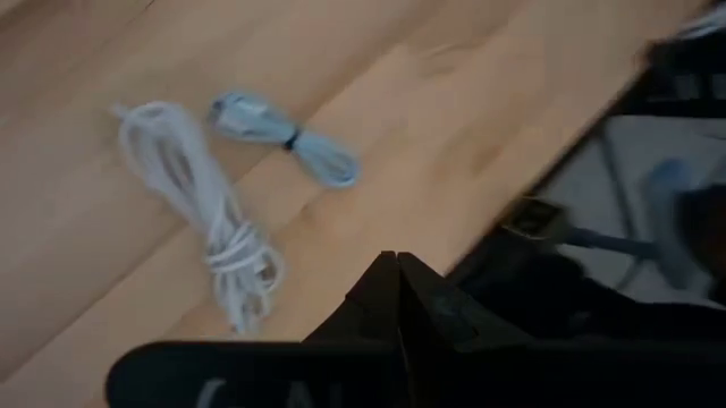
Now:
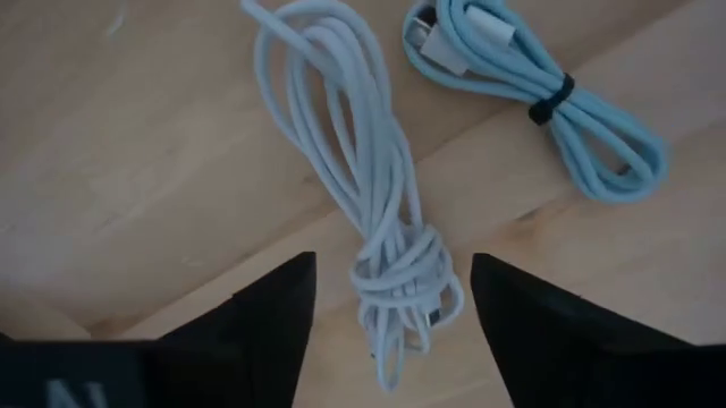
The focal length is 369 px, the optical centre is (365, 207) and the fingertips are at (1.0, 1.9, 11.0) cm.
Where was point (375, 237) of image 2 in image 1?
[215, 226]
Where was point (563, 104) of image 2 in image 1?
[296, 141]
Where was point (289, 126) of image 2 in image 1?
[148, 177]
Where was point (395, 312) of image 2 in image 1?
[237, 275]
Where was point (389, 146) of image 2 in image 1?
[214, 176]
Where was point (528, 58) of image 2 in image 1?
[273, 122]
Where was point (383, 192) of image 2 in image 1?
[215, 202]
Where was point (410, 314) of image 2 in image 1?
[247, 275]
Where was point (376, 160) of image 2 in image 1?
[207, 185]
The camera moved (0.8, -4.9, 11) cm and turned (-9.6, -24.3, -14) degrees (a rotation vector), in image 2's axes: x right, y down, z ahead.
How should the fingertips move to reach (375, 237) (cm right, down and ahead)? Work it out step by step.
Same point in image 1: (215, 226)
Lens distortion: small
With the camera's turn undone = (215, 226) rotated by (9.6, 24.3, 14) degrees = (385, 148)
Parallax in y = 148 - 237 = -89 px
Pixels from centre = 148 - 207 = -59 px
Depth = (focal length · move down - pixels from centre · move ahead) / parallax = (369 · (-4.9) - (-59) · 11) / (-89) = (-1808.1 - (-649)) / (-89) = -1159.1 / (-89) = 13.0 cm
Right of the camera = (x - centre x) · depth / focal length = (375 - 365) · 13.0 / 369 = 0.4 cm
Down from the camera = (y - centre y) · depth / focal length = (237 - 207) · 13.0 / 369 = 1.1 cm
Offset = (right, down, depth) - fingertips = (0.4, 1.1, 13.0) - (1.0, 1.9, 11.0) = (-0.6, -0.8, 2.0) cm
Between the fingers? no
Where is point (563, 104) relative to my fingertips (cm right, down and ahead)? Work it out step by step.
Same point in image 1: (296, 141)
Lens distortion: small
With the camera's turn undone = (296, 141) rotated by (9.6, 24.3, 14) degrees = (482, 76)
Parallax in x = 482 - 563 = -81 px
Pixels from centre = 482 - 365 = 117 px
Depth = (focal length · move right - pixels from centre · move ahead) / parallax = (369 · 0.8 - 117 · 11) / (-81) = (295.2 - 1287) / (-81) = -991.8 / (-81) = 12.2 cm
Right of the camera = (x - centre x) · depth / focal length = (563 - 365) · 12.2 / 369 = 6.5 cm
Down from the camera = (y - centre y) · depth / focal length = (104 - 207) · 12.2 / 369 = -3.4 cm
Offset = (right, down, depth) - fingertips = (6.5, -3.4, 12.2) - (1.0, 1.9, 11.0) = (5.5, -5.3, 1.2) cm
Between the fingers? no
